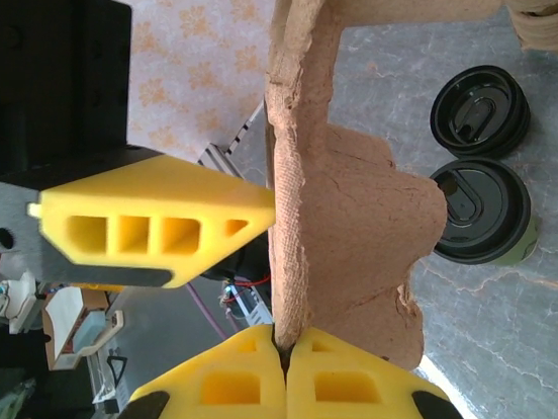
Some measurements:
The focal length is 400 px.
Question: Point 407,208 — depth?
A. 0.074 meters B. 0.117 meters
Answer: B

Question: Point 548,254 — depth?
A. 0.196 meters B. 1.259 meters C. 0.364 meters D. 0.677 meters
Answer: C

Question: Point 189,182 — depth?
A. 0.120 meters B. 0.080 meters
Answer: A

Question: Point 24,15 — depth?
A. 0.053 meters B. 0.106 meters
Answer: B

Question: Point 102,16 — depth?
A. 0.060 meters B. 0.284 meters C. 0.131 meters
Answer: C

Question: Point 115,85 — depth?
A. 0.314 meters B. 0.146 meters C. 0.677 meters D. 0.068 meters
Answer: B

